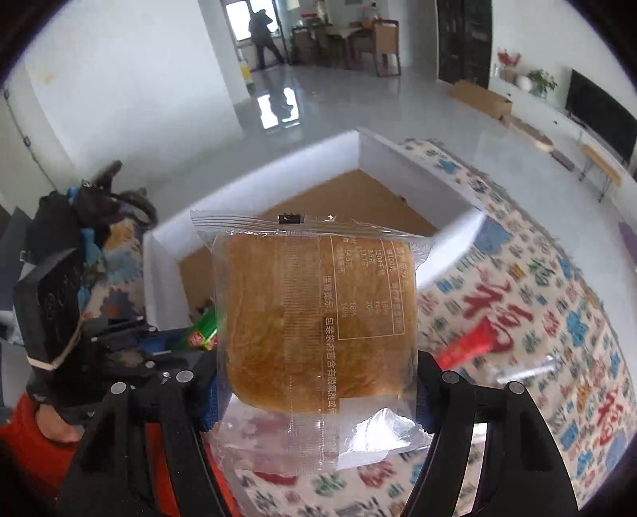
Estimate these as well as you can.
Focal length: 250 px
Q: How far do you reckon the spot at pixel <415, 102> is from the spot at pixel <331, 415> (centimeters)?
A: 270.4 cm.
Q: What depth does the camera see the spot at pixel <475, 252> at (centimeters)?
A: 34.5 cm.
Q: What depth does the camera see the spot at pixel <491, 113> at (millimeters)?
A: 1603 mm.
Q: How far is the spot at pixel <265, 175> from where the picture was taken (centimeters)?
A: 43.1 cm.
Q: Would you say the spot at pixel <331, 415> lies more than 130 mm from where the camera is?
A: No.
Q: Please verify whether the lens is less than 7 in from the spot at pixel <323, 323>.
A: Yes.
